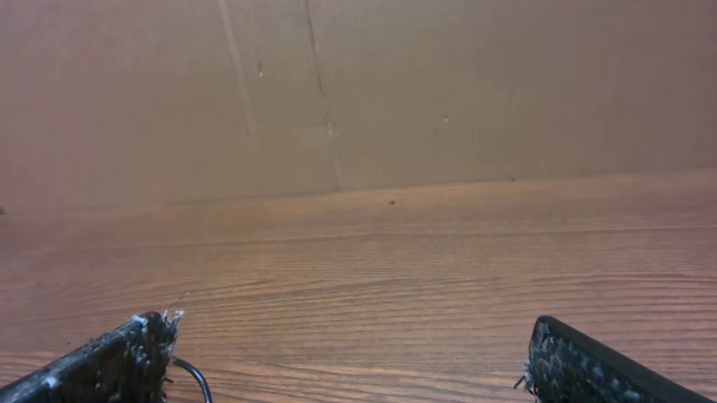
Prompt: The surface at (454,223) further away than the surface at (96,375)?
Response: yes

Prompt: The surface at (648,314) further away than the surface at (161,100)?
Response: no

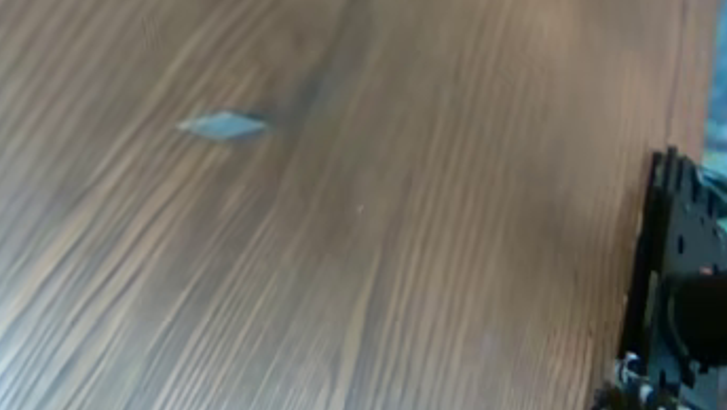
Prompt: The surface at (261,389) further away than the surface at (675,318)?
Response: no

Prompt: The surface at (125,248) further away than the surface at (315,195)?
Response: no

